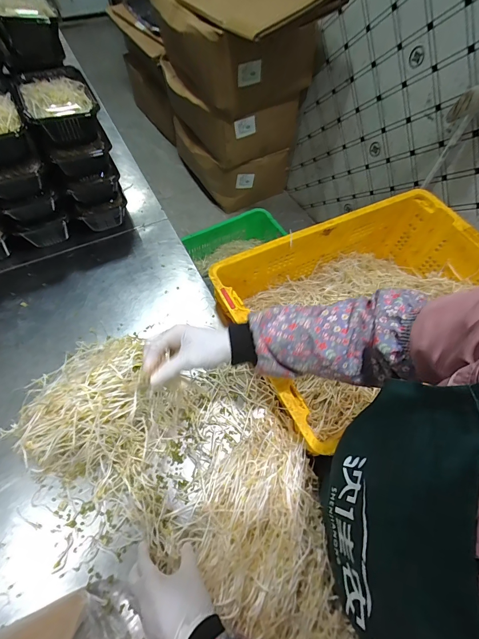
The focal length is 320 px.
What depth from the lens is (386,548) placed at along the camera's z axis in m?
0.26

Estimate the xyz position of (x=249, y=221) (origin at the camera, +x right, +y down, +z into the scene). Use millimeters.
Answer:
(48, -474, 1541)

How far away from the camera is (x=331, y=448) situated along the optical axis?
1.527 feet

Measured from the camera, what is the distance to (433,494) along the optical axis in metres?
0.24

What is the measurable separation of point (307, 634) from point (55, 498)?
396mm

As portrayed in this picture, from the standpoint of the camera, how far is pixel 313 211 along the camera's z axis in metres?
1.92

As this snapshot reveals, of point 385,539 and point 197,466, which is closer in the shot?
point 385,539

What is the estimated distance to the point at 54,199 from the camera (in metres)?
0.64

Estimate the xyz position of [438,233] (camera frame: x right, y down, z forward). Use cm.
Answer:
(48.5, -21.0, 77.6)

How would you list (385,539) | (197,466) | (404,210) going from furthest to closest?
(404,210) → (197,466) → (385,539)

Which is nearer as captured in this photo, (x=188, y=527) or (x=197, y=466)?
(x=188, y=527)

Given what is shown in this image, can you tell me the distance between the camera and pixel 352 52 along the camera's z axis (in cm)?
124.2

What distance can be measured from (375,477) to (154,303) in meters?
0.50

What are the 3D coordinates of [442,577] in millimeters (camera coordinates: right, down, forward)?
(135, 172, 213)

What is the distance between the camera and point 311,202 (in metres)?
1.92

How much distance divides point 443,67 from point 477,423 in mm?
1381

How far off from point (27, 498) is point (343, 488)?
467mm

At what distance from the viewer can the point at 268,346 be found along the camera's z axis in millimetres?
409

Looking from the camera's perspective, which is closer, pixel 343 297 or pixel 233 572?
pixel 233 572

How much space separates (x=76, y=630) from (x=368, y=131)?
168.0cm

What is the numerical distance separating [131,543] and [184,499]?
3.63 inches

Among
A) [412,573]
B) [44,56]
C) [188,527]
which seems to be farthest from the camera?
[44,56]

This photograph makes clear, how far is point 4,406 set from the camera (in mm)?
539
